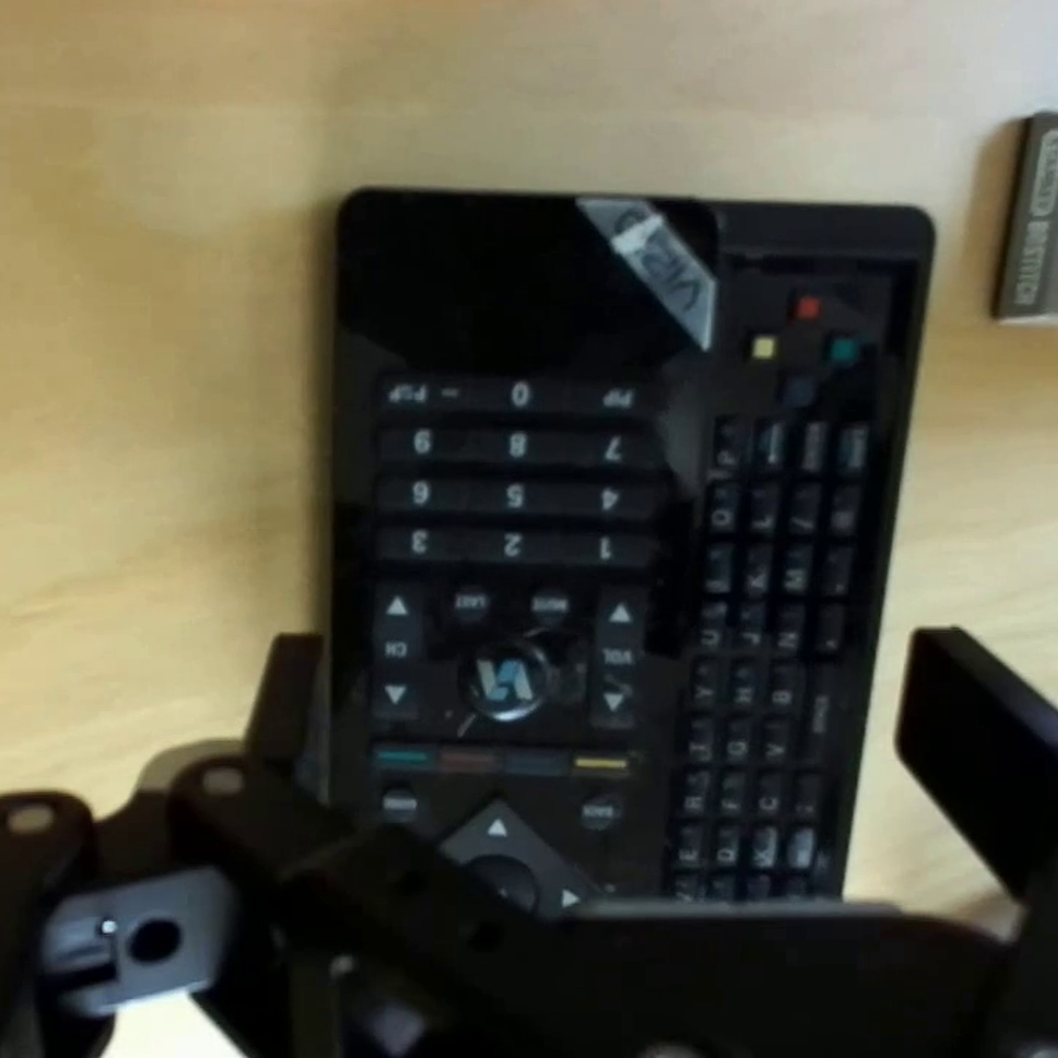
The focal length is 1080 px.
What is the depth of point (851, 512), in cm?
16.5
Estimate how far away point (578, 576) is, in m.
0.162
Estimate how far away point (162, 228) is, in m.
0.151
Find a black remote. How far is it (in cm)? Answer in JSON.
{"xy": [622, 369], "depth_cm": 15.5}
